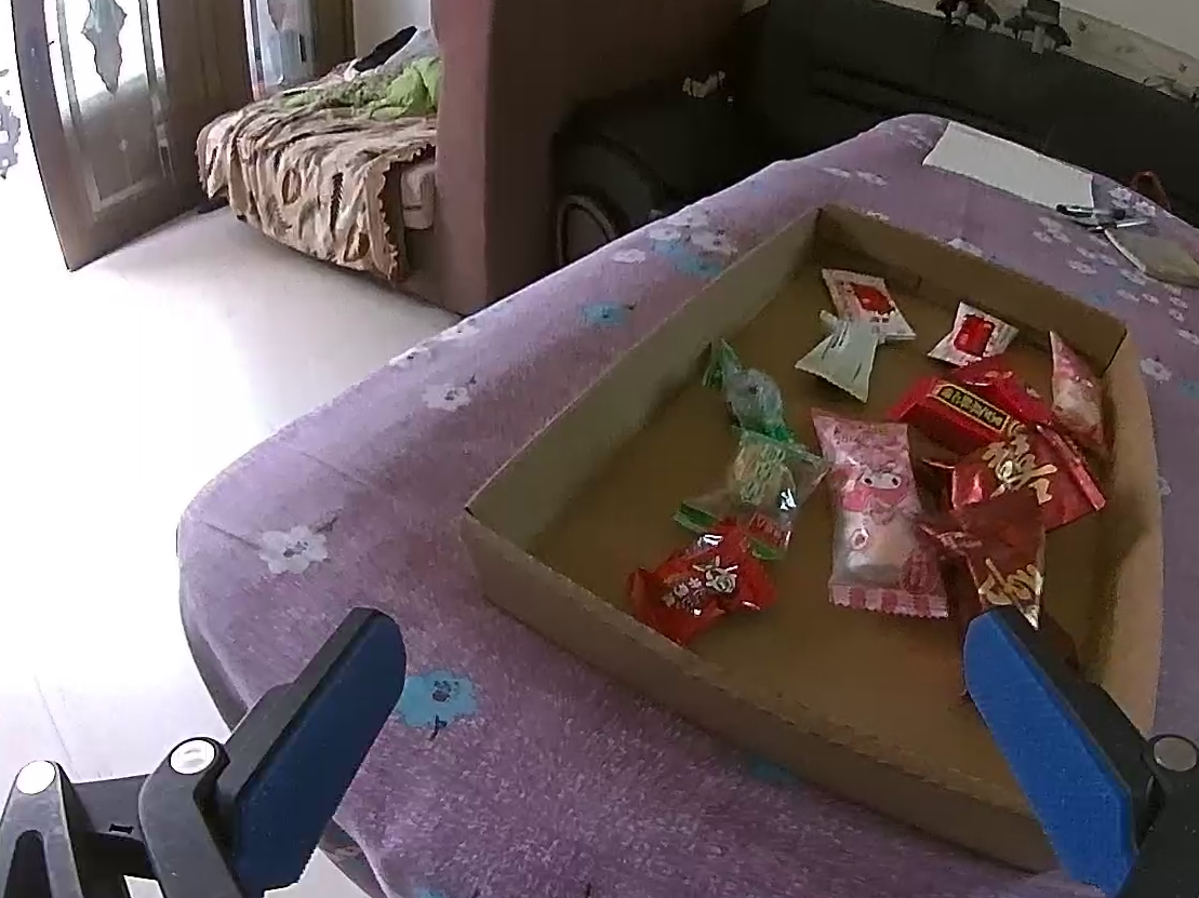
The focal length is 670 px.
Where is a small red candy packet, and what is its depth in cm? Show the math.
Position in the image: (713, 578)
Endpoints: (679, 552), (716, 620)
Span in pixels = √((716 - 679)² + (620 - 552)²) = 77 px
Real span ≈ 2.4 cm
Depth = focal length · real span / span in pixels = 670 · 2.4 / 77 = 20.9 cm
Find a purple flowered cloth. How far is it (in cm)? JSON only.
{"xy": [647, 890], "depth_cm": 13.0}
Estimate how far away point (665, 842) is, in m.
0.14
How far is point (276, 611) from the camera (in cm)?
17.7
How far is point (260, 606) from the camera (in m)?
0.18
